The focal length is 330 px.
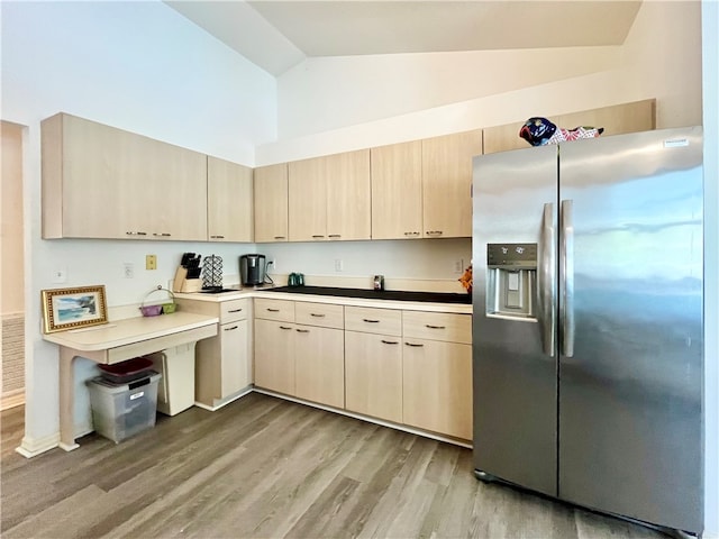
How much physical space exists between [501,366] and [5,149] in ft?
12.6

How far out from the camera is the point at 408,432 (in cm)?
236

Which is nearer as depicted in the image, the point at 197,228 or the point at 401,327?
the point at 401,327

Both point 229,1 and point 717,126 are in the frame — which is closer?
point 717,126

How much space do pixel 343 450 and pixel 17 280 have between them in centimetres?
302

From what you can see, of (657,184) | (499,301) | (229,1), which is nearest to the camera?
(657,184)

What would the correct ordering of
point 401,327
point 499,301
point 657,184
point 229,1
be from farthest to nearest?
point 229,1 → point 401,327 → point 499,301 → point 657,184

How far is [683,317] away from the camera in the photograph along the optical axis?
137 centimetres

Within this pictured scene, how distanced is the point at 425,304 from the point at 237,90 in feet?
9.79

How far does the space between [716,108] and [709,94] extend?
0.07 metres

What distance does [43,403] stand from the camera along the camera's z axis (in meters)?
2.15

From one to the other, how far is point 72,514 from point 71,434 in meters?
0.74

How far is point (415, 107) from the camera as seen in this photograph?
9.79 feet

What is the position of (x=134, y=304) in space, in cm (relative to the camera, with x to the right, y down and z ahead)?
(-181, 28, 264)

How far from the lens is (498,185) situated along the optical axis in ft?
5.60

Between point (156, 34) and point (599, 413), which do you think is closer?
point (599, 413)

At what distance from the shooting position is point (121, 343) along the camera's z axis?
2010 millimetres

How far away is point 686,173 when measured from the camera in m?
1.34

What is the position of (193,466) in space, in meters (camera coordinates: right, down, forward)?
(-0.99, 1.18, 1.97)

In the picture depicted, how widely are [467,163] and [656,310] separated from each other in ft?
4.71

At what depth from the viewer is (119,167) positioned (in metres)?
2.29

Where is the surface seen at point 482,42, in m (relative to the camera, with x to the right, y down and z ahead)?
(0.96, -1.78, 2.57)

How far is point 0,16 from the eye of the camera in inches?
76.0
